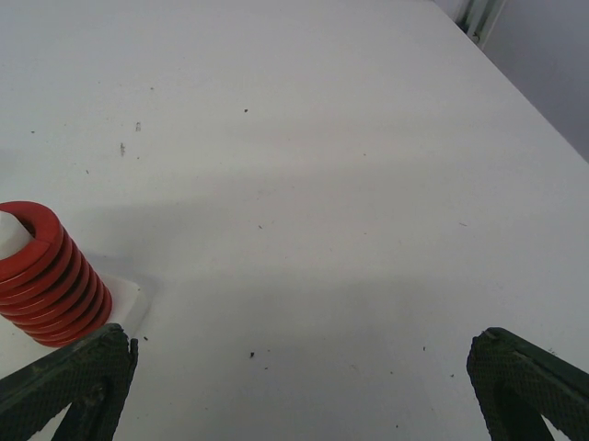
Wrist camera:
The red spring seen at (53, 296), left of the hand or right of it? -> left
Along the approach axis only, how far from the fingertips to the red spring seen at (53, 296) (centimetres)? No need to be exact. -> ~2 cm
